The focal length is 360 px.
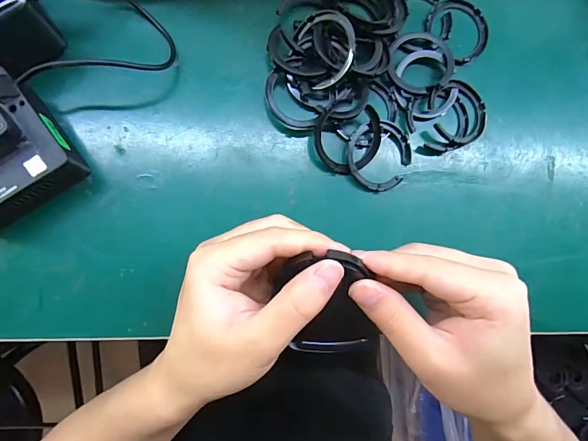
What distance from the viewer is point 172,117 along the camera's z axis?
10.25 inches

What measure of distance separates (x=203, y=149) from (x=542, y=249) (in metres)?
0.274

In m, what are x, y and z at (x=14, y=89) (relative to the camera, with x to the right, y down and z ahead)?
(-0.167, -0.078, 0.219)

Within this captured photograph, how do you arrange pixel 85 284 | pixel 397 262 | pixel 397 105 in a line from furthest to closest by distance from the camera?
1. pixel 397 105
2. pixel 85 284
3. pixel 397 262

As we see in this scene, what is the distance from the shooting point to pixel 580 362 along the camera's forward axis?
68.1 cm

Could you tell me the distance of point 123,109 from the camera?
0.842ft

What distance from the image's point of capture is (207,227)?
10.13 inches

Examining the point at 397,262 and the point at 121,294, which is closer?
the point at 397,262

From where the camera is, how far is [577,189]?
29.1 cm

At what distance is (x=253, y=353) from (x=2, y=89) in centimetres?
21.0

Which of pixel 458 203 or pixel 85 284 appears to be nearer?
pixel 85 284

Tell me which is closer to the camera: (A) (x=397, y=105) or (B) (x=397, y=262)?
(B) (x=397, y=262)

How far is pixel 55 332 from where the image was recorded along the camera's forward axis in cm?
23.7

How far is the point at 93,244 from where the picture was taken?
0.810 ft

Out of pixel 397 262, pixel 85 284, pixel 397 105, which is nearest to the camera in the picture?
pixel 397 262

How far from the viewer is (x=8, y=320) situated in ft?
0.768

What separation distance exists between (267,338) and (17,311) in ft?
0.581

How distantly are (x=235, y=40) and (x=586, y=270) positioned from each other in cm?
32.8

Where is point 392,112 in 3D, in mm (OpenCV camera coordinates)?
(75, -82, 277)

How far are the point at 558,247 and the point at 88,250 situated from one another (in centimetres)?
35.3

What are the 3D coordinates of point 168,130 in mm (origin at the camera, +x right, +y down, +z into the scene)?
(-89, -64, 258)

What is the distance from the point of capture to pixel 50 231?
9.62 inches
